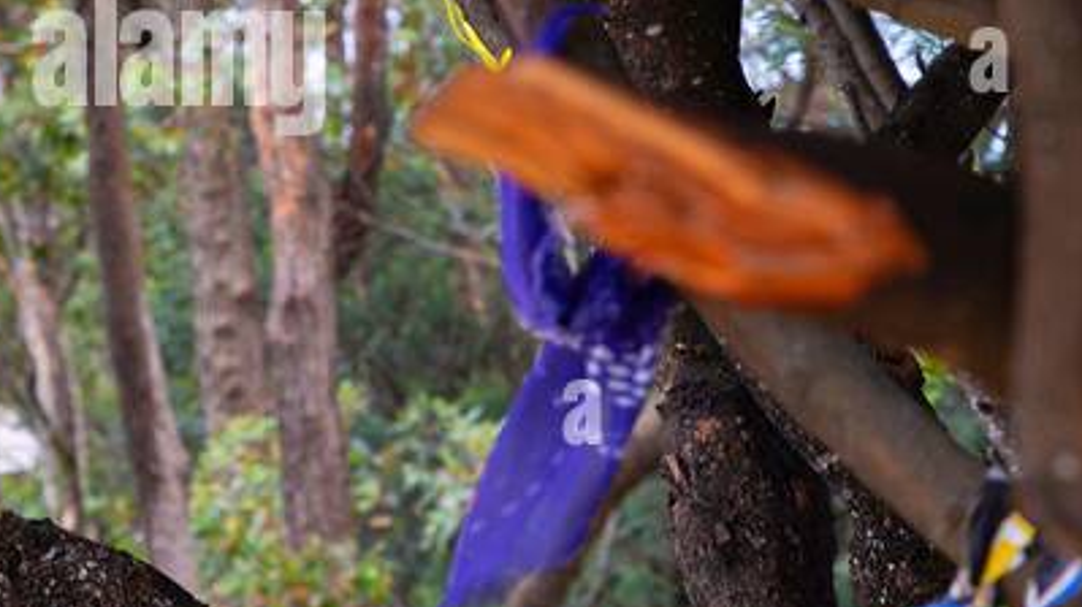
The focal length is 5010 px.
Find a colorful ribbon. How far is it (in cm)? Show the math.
Location: (557, 391)
Opposite edges: (519, 578), (587, 14)
Size in the image = sqrt((587 - 519)^2 + (578 - 14)^2) = 568 px
Real size: about 30.8 cm
Depth = focal length * real size / size in the image = 5010 * 30.8 / 568 = 271.7 cm
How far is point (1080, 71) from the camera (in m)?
2.314
